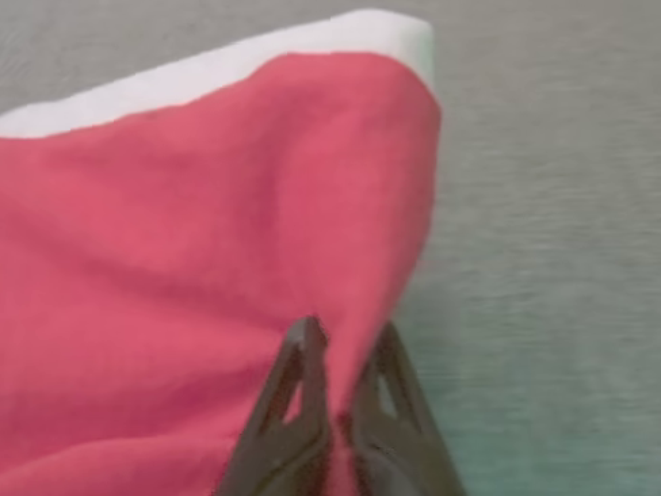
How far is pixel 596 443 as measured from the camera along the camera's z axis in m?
0.14

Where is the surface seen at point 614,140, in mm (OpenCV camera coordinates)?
(81, -31, 192)

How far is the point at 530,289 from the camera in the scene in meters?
0.17

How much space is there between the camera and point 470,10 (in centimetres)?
23.4

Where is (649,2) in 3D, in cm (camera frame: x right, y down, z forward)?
(10.8, -8.3, 22.8)

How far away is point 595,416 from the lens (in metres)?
0.15

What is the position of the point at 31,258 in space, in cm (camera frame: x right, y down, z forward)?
(-5.9, 0.2, 13.3)

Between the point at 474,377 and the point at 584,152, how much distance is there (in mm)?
77

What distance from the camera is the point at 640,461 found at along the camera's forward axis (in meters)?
0.14

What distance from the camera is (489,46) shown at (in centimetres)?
22.1

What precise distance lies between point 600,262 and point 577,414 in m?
0.04

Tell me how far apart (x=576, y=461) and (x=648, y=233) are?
0.07 metres

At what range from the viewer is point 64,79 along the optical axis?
0.23 m

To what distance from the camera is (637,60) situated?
0.21m

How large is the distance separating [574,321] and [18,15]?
23.4cm

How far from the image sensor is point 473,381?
0.15 m
